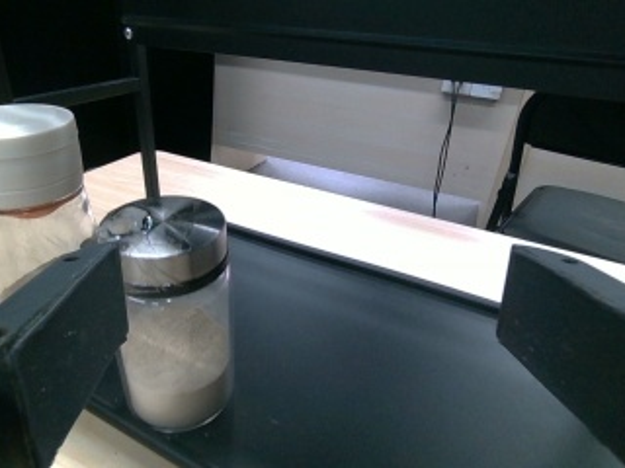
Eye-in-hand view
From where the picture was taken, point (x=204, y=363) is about 23.7 cm away.
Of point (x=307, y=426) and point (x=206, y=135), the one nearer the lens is point (x=307, y=426).
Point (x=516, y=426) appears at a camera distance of 28.2 cm.
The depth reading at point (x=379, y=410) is 28.0 cm.
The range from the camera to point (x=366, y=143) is 177.2 cm.
